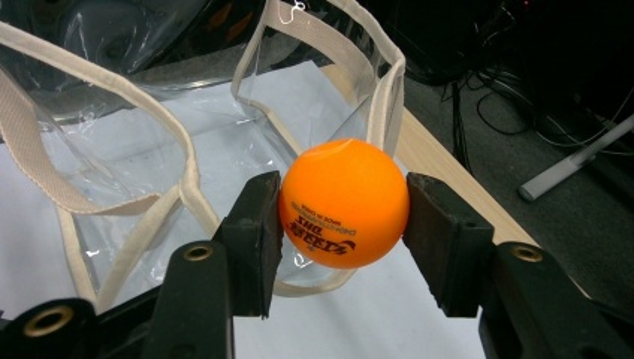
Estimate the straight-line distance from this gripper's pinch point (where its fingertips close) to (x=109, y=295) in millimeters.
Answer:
160

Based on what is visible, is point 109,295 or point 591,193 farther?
point 591,193

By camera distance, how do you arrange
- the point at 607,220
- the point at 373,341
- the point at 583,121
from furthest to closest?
the point at 583,121, the point at 607,220, the point at 373,341

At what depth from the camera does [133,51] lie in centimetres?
26.8

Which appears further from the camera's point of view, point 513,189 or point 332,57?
point 513,189

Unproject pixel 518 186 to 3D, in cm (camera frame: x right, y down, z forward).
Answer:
(79.4, 2.9, 127.3)

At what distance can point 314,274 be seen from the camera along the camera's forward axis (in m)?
0.320

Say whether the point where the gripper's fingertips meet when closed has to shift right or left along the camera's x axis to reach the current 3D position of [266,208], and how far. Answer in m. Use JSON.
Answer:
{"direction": "left", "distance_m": 0.020}

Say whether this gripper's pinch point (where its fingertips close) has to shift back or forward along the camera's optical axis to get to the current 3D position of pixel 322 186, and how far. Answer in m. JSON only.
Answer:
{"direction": "back", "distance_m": 0.038}

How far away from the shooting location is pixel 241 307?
74 millimetres

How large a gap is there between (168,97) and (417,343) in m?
0.394

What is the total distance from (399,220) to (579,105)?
1986 mm

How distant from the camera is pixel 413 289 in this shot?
12.85 inches

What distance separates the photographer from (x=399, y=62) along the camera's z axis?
184mm

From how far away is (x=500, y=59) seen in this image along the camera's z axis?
1.677 m

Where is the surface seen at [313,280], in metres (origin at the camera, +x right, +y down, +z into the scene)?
(-0.003, 0.099, 0.316)

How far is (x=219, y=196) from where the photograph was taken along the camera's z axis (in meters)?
0.349

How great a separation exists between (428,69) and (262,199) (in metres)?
1.594

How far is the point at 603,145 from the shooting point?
4.105 feet

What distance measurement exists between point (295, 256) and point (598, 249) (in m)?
1.353

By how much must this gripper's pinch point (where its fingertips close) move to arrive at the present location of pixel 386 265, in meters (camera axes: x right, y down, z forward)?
(0.064, 0.083, 0.223)

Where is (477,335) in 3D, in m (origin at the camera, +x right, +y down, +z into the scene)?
(0.155, 0.151, 0.310)

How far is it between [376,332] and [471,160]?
3.879 ft

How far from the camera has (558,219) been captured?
1.217m

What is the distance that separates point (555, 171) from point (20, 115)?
1.594 meters

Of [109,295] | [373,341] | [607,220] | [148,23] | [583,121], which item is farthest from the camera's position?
[583,121]

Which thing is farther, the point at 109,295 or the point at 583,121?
the point at 583,121
